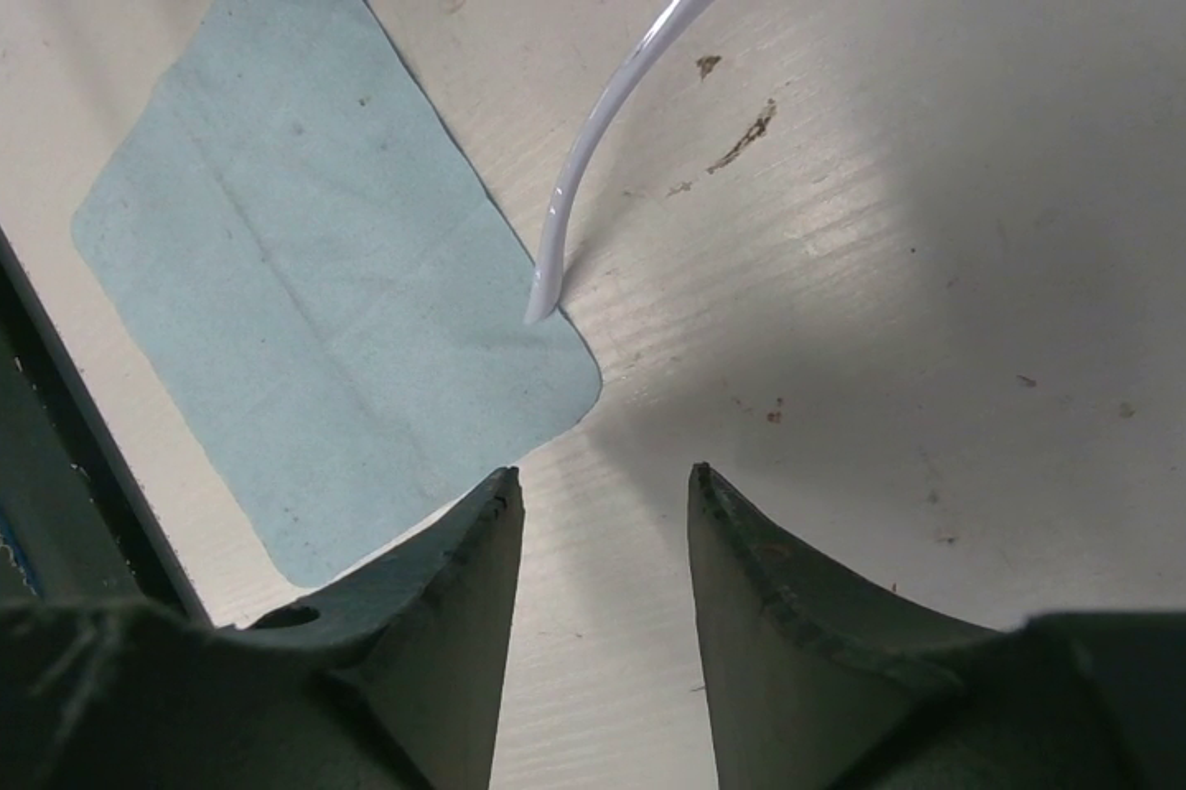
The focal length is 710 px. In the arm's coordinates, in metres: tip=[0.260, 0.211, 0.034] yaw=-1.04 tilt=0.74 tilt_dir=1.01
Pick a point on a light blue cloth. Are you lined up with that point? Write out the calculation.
Light blue cloth: pixel (303, 254)
Going straight down, the gripper lands at: (636, 459)
Gap right in the image ≈ -0.095 m
Gap up in the image ≈ 0.047 m
Image right, in the arm's axes = (cos(yaw), sin(yaw)) = (cos(-1.04), sin(-1.04)) = (0.506, -0.862)
Image up, in the arm's axes = (-sin(yaw), cos(yaw)) = (0.862, 0.506)
Move = gap right * image right + gap up * image up = -0.095 * (0.506, -0.862) + 0.047 * (0.862, 0.506) = (-0.008, 0.106) m
New position = tip + move = (0.260, 0.211) + (-0.008, 0.106) = (0.252, 0.317) m
Length of the move = sqrt((-0.008)^2 + 0.106^2) = 0.106 m
Lined up (within 0.02 m)? 0.106 >= 0.02, so no
